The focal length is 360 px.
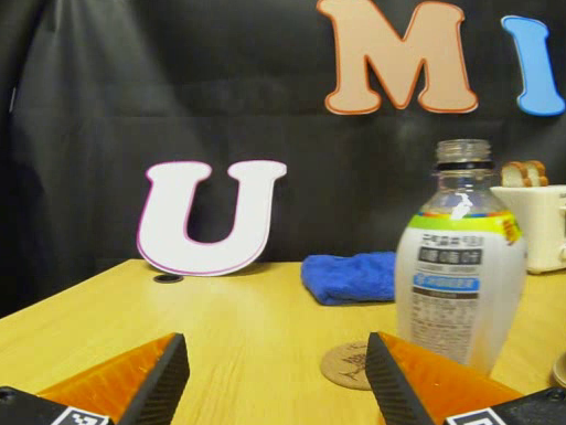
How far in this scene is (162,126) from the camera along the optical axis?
71.7 centimetres

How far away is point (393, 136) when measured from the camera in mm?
750

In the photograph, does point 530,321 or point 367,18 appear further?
point 367,18

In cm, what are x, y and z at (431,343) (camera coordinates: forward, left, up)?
(13.9, -6.6, -6.8)

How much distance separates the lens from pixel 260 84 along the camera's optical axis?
0.72m

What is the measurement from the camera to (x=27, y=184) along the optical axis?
0.66 m

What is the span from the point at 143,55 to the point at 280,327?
703mm

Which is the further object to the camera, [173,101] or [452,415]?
[173,101]

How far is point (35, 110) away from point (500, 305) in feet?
2.94

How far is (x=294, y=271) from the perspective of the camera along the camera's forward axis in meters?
0.70

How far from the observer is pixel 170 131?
72.1 cm

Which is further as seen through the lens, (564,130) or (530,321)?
(564,130)

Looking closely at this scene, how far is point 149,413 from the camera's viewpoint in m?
0.09

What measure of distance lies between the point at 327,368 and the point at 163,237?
470mm

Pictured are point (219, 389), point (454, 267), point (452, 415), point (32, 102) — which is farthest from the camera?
point (32, 102)

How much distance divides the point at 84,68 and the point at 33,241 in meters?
0.48

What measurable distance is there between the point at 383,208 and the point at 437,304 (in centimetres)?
66.3

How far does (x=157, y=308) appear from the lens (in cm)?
49.0

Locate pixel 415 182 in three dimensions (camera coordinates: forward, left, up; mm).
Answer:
(762, -302, 73)

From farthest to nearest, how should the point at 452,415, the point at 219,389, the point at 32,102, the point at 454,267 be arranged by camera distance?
the point at 32,102 → the point at 219,389 → the point at 454,267 → the point at 452,415

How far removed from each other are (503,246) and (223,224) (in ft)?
2.20

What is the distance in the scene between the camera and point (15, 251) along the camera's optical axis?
26.76 inches

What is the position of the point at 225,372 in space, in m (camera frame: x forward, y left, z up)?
(0.319, 0.057, -0.183)
